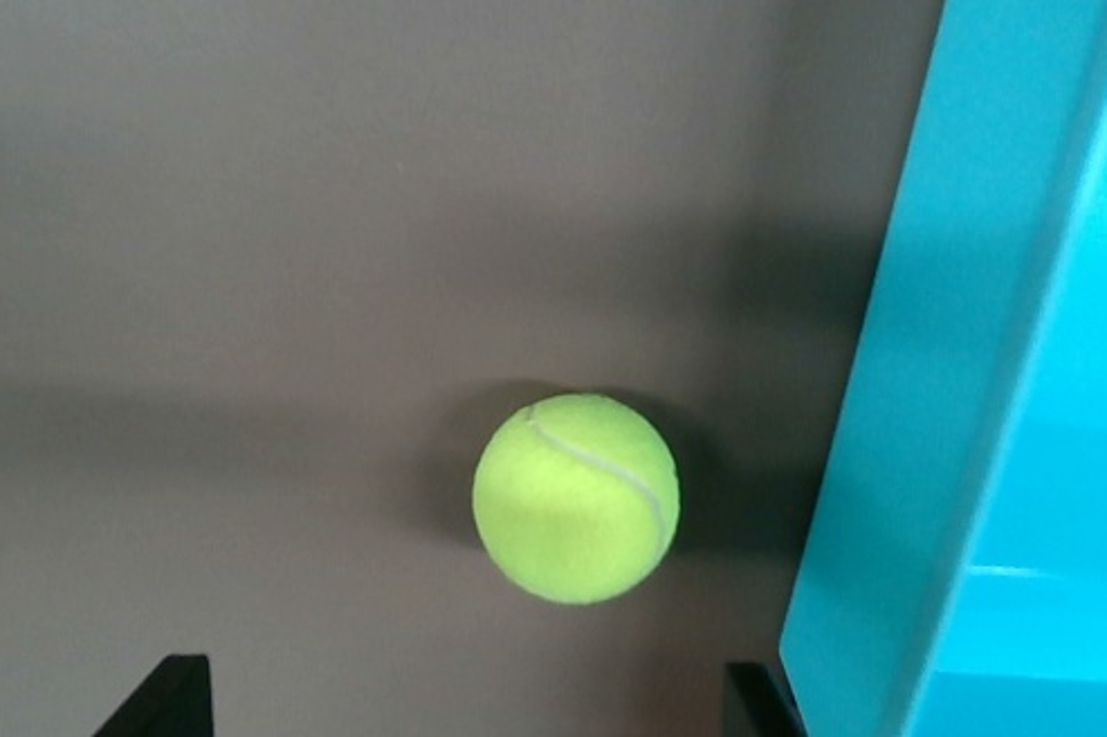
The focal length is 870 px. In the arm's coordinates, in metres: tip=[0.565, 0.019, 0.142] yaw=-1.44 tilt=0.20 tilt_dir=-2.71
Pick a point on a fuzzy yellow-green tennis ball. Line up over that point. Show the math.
Fuzzy yellow-green tennis ball: at (578, 488)
Where the gripper would land: (468, 406)
Gap right in the image ≈ 0.031 m
Gap up in the image ≈ -0.007 m
Image right, in the arm's axes = (cos(yaw), sin(yaw)) = (cos(-1.44), sin(-1.44)) = (0.130, -0.991)
Image up, in the arm's axes = (-sin(yaw), cos(yaw)) = (0.991, 0.130)
Move = gap right · image right + gap up · image up = 0.031 · (0.130, -0.991) + (-0.007) · (0.991, 0.130) = (-0.003, -0.032) m
Goal = tip + move = (0.565, 0.019) + (-0.003, -0.032) = (0.562, -0.013) m
Length of the move = √((-0.003)² + (-0.032)²) = 0.032 m
Lined up to begin with (within 0.02 m)? 0.032 ≥ 0.02, so no
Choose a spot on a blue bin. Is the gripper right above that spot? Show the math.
Blue bin: at (1016, 619)
Where the gripper would land: (468, 406)
Gap right in the image ≈ 0.220 m
Gap up in the image ≈ -0.104 m
Image right, in the arm's axes = (cos(yaw), sin(yaw)) = (cos(-1.44), sin(-1.44)) = (0.130, -0.991)
Image up, in the arm's axes = (-sin(yaw), cos(yaw)) = (0.991, 0.130)
Move = gap right · image right + gap up · image up = 0.220 · (0.130, -0.991) + (-0.104) · (0.991, 0.130) = (-0.074, -0.232) m
Goal = tip + move = (0.565, 0.019) + (-0.074, -0.232) = (0.491, -0.213) m
Length of the move = √((-0.074)² + (-0.232)²) = 0.244 m
Lined up (within 0.02 m)? 0.244 ≥ 0.02, so no
